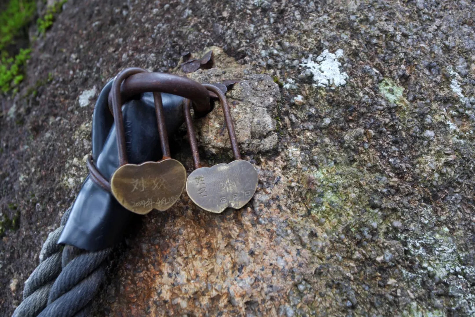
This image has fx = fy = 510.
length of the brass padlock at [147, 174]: 95 mm
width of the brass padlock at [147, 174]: 46 mm
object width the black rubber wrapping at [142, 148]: 46 mm
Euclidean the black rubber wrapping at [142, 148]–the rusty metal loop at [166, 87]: 48 mm
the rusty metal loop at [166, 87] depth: 356 mm
